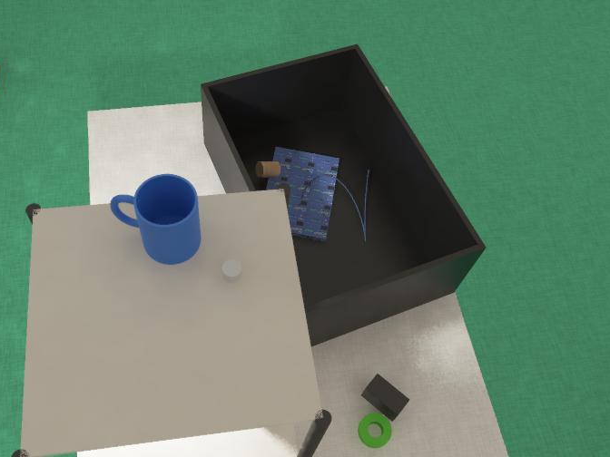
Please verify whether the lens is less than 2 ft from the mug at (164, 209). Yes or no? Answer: no
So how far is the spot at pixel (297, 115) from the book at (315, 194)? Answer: 0.8 ft
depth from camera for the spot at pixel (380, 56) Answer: 9.4 ft
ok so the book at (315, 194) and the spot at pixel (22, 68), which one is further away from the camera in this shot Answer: the spot at pixel (22, 68)
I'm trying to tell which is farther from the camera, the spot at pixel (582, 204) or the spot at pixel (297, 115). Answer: the spot at pixel (582, 204)
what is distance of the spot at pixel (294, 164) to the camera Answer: 5.3 ft
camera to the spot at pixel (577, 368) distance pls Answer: 7.3 ft
